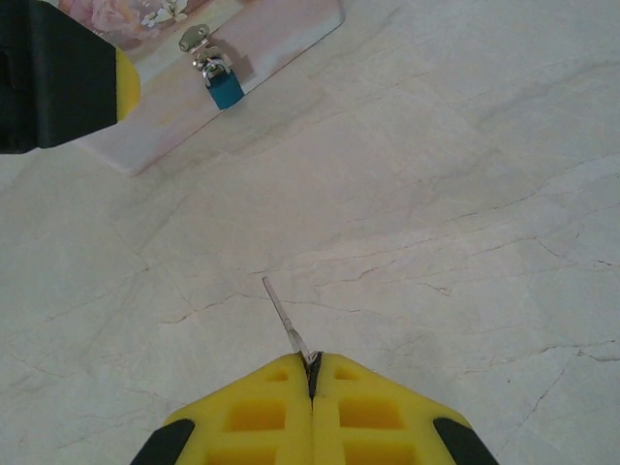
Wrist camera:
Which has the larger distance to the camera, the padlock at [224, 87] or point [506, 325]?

padlock at [224, 87]

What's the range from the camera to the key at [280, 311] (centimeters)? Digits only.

27

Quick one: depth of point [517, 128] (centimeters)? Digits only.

26

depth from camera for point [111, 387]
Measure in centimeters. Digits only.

28

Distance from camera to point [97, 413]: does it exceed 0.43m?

no

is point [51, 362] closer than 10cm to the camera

no

